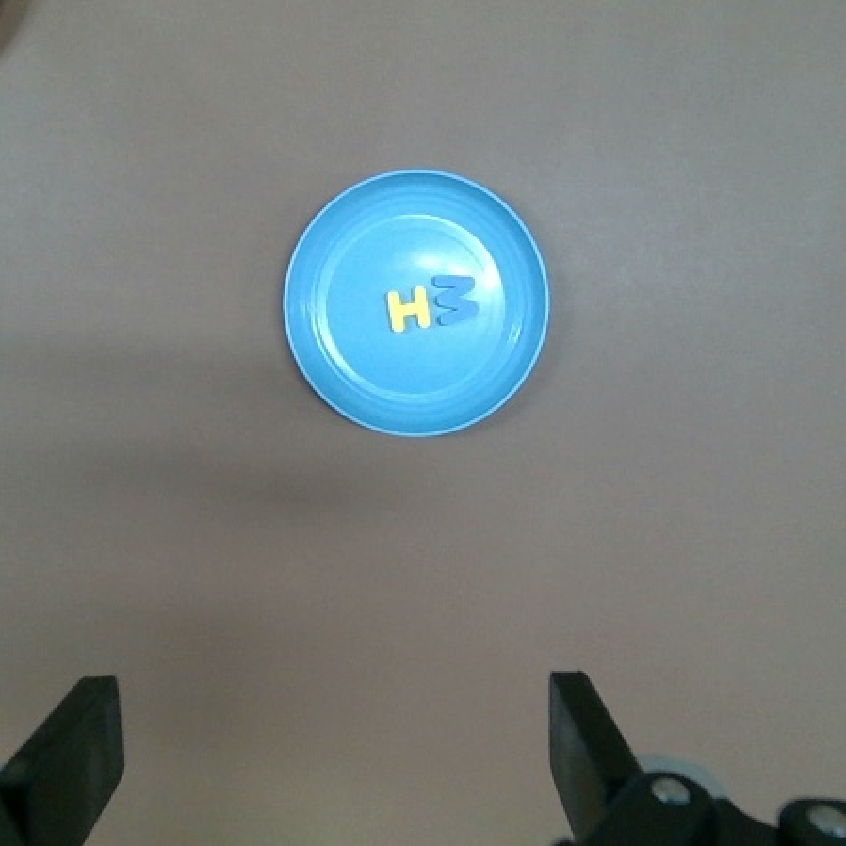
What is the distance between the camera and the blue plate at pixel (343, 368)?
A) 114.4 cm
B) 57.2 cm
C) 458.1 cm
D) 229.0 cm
B
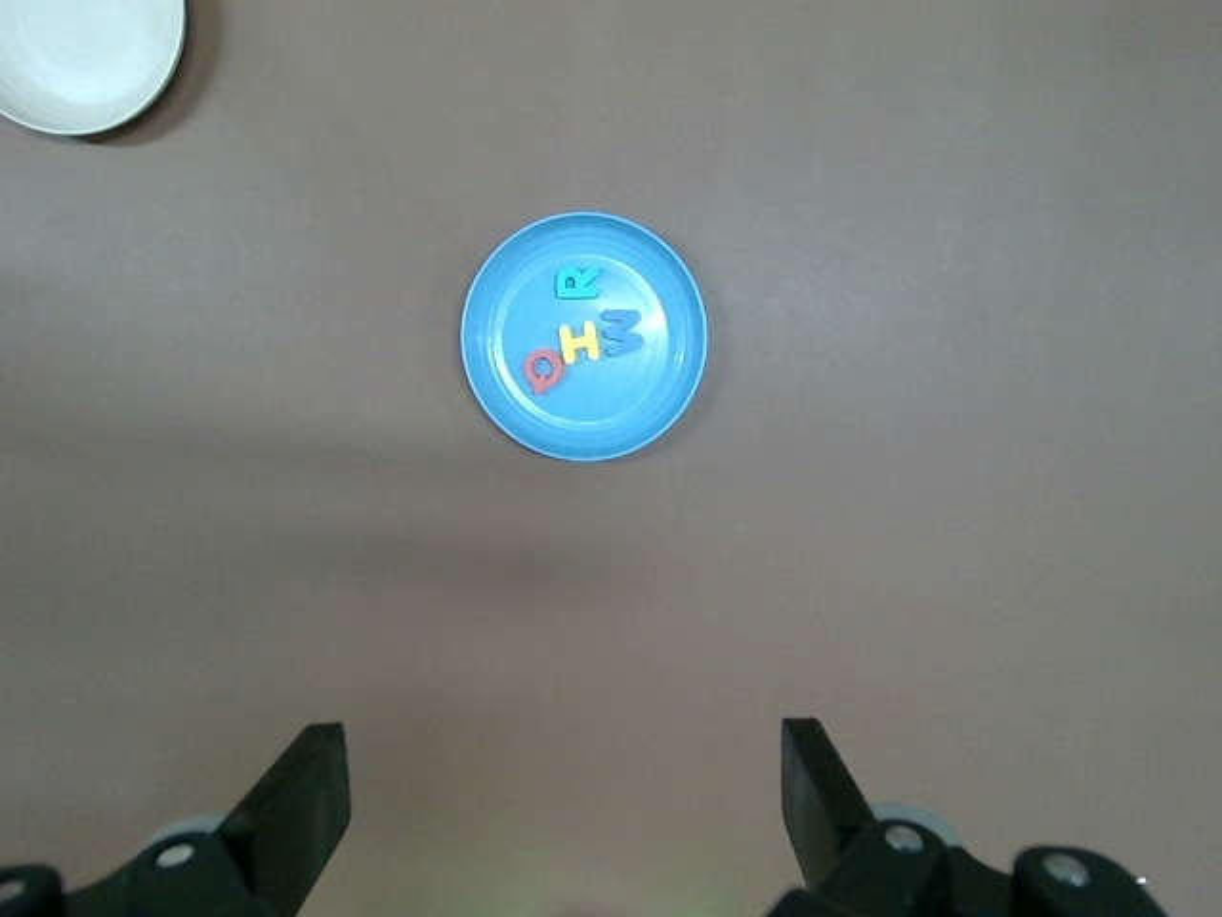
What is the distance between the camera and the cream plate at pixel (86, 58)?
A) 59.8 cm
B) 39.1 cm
A
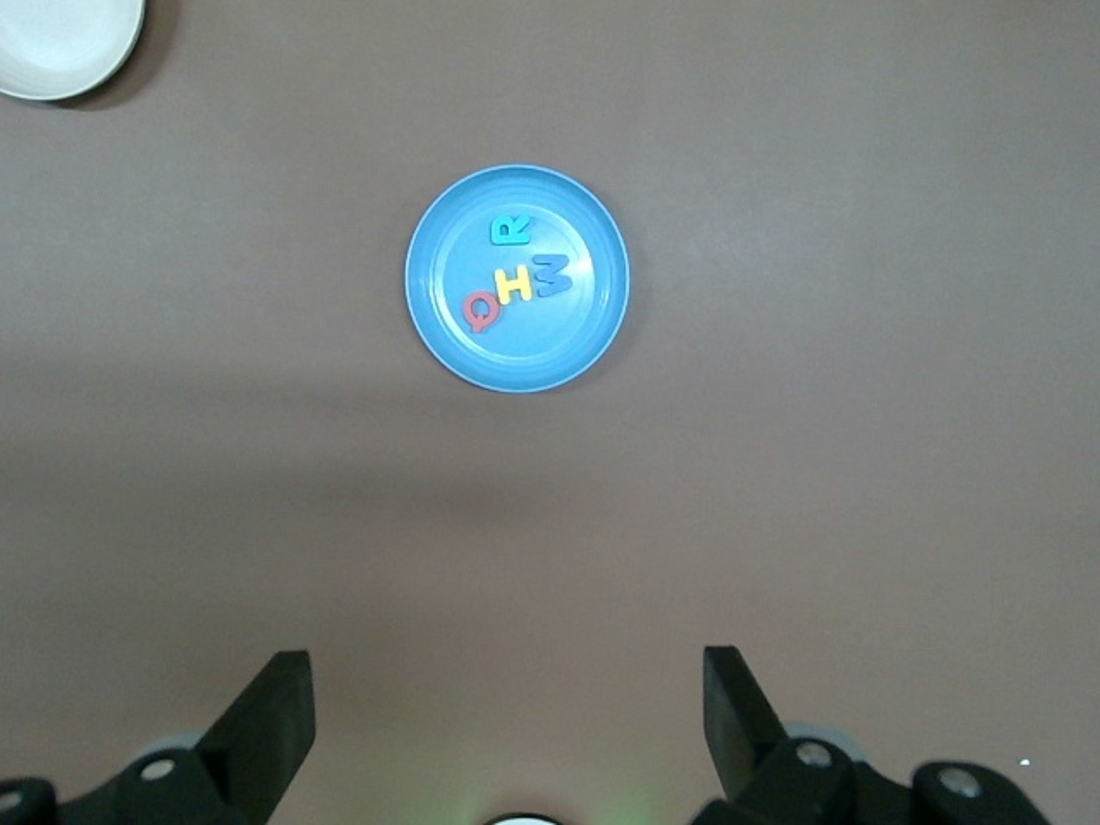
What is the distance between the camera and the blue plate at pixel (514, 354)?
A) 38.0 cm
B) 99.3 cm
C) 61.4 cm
C
